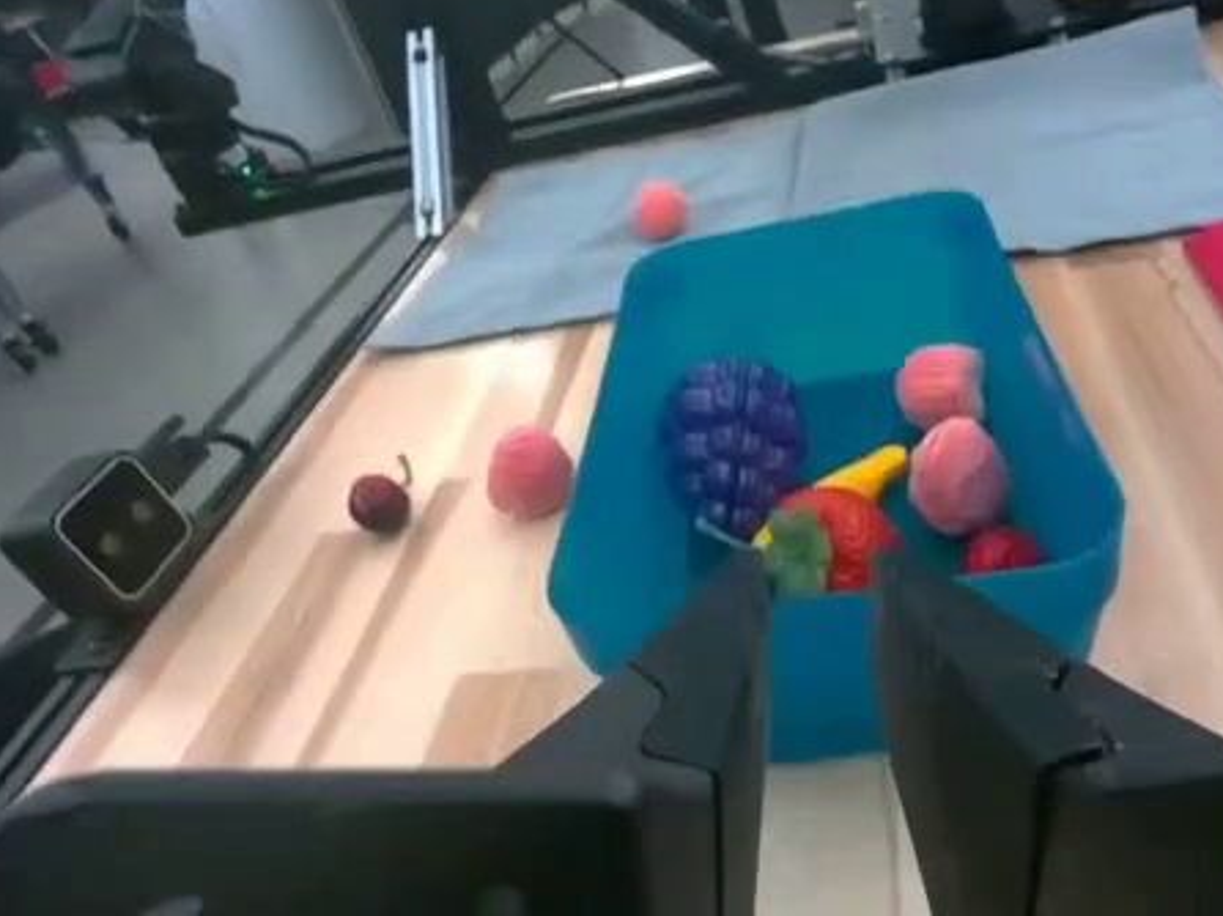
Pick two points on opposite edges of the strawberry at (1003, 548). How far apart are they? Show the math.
Actual size ≈ 1.8 cm
Edges: (967, 553), (1035, 545)
Apparent size = √((1035 − 967)² + (553 − 545)²) = 68 px
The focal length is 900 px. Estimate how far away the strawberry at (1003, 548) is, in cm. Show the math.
Depth = focal length × actual size ÷ apparent size = 900 × 1.8 ÷ 68 = 23.8 cm
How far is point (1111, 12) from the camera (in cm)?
57.7
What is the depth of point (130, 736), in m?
0.288
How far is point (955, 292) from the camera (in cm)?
32.5
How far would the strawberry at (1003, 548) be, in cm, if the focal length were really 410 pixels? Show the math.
Depth = focal length × actual size ÷ apparent size = 410 × 1.8 ÷ 68 = 10.9 cm
